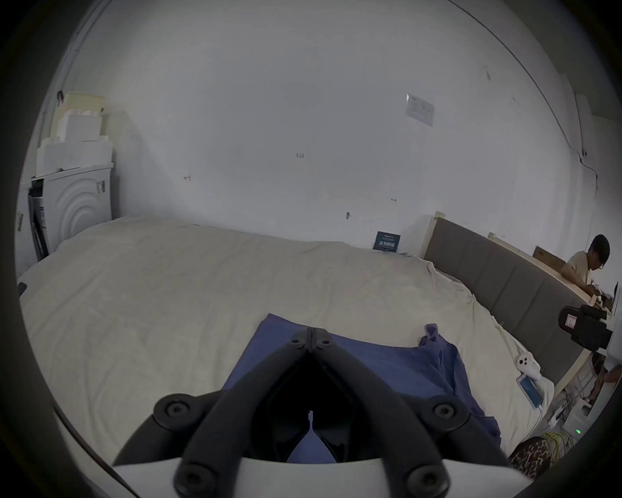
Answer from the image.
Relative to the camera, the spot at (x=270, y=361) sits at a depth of 7.4 centimetres.
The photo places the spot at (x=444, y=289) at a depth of 76.8 centimetres.
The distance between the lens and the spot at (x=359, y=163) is 101.4 centimetres.
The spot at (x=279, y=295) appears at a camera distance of 57.2 centimetres.
